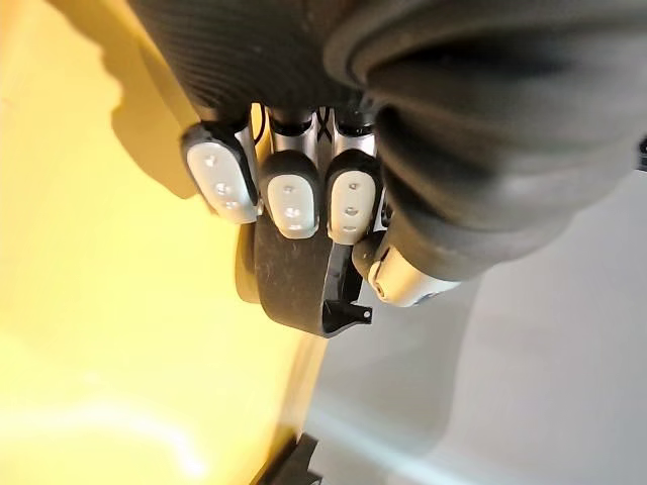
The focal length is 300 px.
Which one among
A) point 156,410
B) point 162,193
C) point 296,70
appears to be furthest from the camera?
point 156,410

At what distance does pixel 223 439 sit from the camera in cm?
21.2

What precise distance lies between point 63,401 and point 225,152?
0.291ft

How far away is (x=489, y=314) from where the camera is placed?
26.21 inches

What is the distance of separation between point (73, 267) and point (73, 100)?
0.042 metres

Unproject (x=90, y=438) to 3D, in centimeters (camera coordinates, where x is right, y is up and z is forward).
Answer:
(-8.3, -6.4, 10.4)

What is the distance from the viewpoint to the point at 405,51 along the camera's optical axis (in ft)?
0.145

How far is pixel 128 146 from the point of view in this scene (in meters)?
0.088

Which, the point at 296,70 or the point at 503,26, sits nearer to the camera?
the point at 503,26

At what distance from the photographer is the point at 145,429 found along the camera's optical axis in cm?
13.1

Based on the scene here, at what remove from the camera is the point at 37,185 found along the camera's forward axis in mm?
68

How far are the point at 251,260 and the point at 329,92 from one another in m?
0.128

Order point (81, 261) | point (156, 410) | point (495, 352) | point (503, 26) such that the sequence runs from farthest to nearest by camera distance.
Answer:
point (495, 352), point (156, 410), point (81, 261), point (503, 26)

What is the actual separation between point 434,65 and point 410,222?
0.027m

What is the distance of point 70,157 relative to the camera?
7.3cm

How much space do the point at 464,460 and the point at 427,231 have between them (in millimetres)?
800

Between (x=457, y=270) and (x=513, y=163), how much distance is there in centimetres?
2.9

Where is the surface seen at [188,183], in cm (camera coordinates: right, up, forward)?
(-5.3, 2.6, 11.4)

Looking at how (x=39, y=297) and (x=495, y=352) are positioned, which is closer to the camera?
(x=39, y=297)

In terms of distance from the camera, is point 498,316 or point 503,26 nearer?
point 503,26

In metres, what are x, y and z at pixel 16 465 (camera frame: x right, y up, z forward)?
(-0.084, -0.057, 0.078)

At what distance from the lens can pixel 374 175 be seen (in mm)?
95

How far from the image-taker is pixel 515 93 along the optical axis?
1.47 inches
